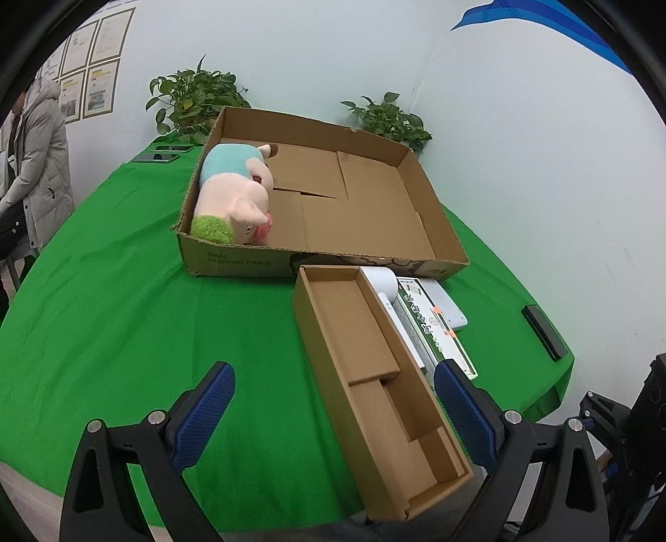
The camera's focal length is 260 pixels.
Input: Locate a pig plush toy and estimate the distance from the camera (cm).
Output: (233, 200), 26.6 cm
Input: Locate the green-and-white carton and estimate the distance from the camera (cm).
Output: (433, 329), 30.8 cm
Input: What's the distance from my viewpoint to the large cardboard box at (433, 217), in cm? Digits only.
Output: 49.4
